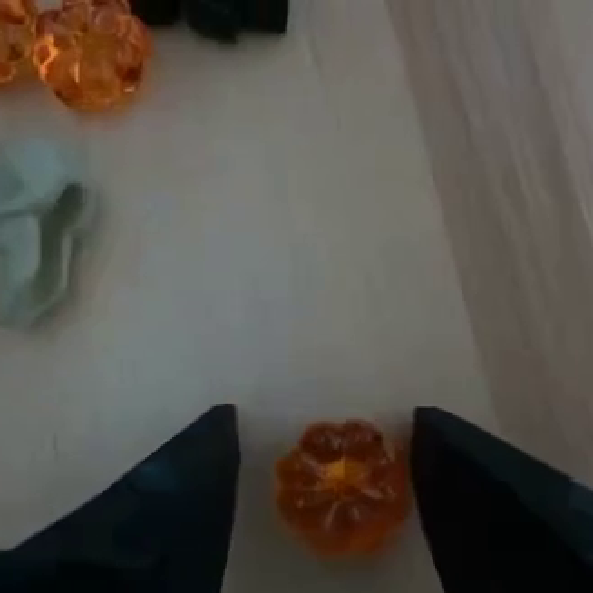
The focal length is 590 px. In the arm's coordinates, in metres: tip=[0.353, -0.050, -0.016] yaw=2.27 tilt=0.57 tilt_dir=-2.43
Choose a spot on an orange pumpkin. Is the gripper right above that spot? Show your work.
Orange pumpkin: at (341, 481)
Spot straight below the gripper: (322, 430)
Error right in the image ≈ 0.001 m
Error up in the image ≈ -0.009 m
Image right, in the arm's axes = (cos(yaw), sin(yaw)) = (cos(2.27), sin(2.27)) = (-0.644, 0.765)
Image up, in the arm's axes = (-sin(yaw), cos(yaw)) = (-0.765, -0.644)
Move = error right × image right + error up × image up = 0.001 × (-0.644, 0.765) + (-0.009) × (-0.765, -0.644) = (0.006, 0.007) m
Goal = tip + move = (0.353, -0.050) + (0.006, 0.007) = (0.359, -0.043) m
Distance to move = √(0.006² + 0.007²) = 0.009 m
Lined up (within 0.02 m)? 0.009 < 0.02, so yes
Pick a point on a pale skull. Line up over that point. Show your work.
Pale skull: at (28, 229)
Spot straight below the gripper: (322, 430)
Error right in the image ≈ -0.053 m
Error up in the image ≈ 0.034 m
Image right, in the arm's axes = (cos(yaw), sin(yaw)) = (cos(2.27), sin(2.27)) = (-0.644, 0.765)
Image up, in the arm's axes = (-sin(yaw), cos(yaw)) = (-0.765, -0.644)
Move = error right × image right + error up × image up = -0.053 × (-0.644, 0.765) + 0.034 × (-0.765, -0.644) = (0.008, -0.062) m
Goal = tip + move = (0.353, -0.050) + (0.008, -0.062) = (0.361, -0.112) m
Distance to move = √(0.008² + (-0.062)²) = 0.063 m
Lined up to begin with (within 0.02 m)? 0.063 ≥ 0.02, so no
